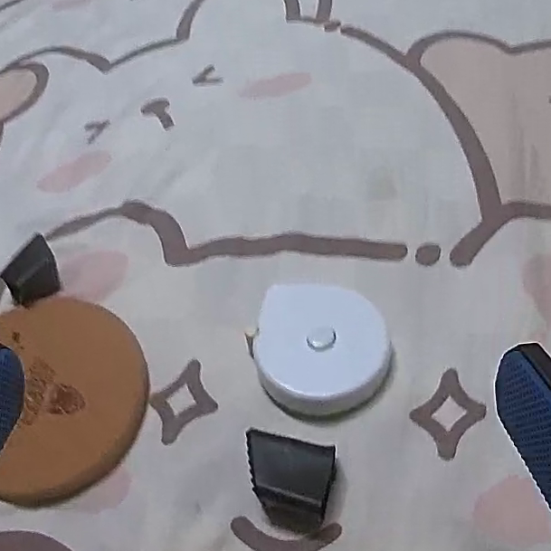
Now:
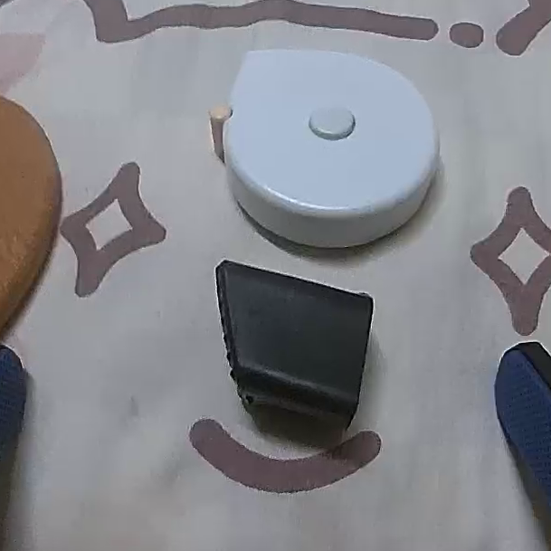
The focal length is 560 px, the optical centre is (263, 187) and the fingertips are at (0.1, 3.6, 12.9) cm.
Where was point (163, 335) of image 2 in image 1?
[215, 468]
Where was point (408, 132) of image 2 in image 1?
[370, 343]
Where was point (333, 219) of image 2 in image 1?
[319, 400]
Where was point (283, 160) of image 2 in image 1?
[289, 363]
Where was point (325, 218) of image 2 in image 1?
[314, 400]
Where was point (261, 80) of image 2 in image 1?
[277, 309]
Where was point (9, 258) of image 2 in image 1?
[117, 419]
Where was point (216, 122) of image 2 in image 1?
[249, 337]
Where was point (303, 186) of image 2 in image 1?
[300, 380]
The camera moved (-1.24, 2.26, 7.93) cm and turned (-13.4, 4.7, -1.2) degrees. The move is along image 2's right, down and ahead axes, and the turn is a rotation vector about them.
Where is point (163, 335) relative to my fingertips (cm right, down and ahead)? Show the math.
Same point in image 1: (215, 468)
Lens distortion: too large to triangulate
Depth by eye ~ 11.5 cm
Right of the camera = (x - centre x) * depth / focal length = (163 - 263) * 11.5 / 560 = -2.1 cm
Down from the camera = (y - centre y) * depth / focal length = (335 - 187) * 11.5 / 560 = 3.0 cm
Offset = (right, down, depth) - fingertips = (-2.1, 3.0, 11.5) - (0.1, 3.6, 12.9) = (-2.2, -0.6, -1.4) cm
Would the fingertips close on that exact spot? maybe
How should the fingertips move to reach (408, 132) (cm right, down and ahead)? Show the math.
Same point in image 1: (370, 343)
Lens distortion: small
Corrected for the turn = (370, 343) rotated by (13.4, -4.7, 1.2) degrees = (318, 209)
Parallax in x = 318 - 408 = -90 px
Pixels from centre = 318 - 263 = 55 px
Depth = (focal length * move right - pixels from centre * move ahead) / parallax = (560 * (-1.24) - 55 * 7.93) / (-90) = (-694.4 - 436.15) / (-90) = -1130.55 / (-90) = 12.6 cm
Right of the camera = (x - centre x) * depth / focal length = (408 - 263) * 12.6 / 560 = 3.3 cm
Down from the camera = (y - centre y) * depth / focal length = (132 - 187) * 12.6 / 560 = -1.2 cm
Offset = (right, down, depth) - fingertips = (3.3, -1.2, 12.6) - (0.1, 3.6, 12.9) = (3.2, -4.8, -0.3) cm
Would the fingertips close on that exact spot? no
